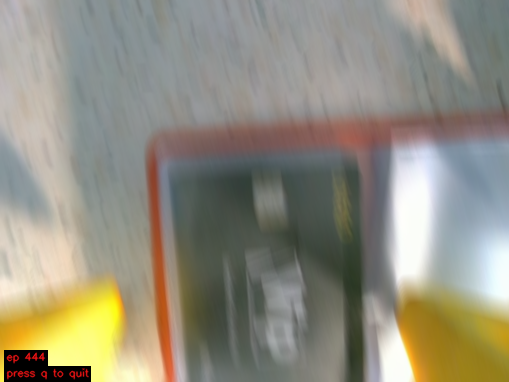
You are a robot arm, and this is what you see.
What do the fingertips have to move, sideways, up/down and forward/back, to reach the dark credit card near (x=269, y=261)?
Right 0.3 centimeters, up 1.3 centimeters and forward 0.4 centimeters.
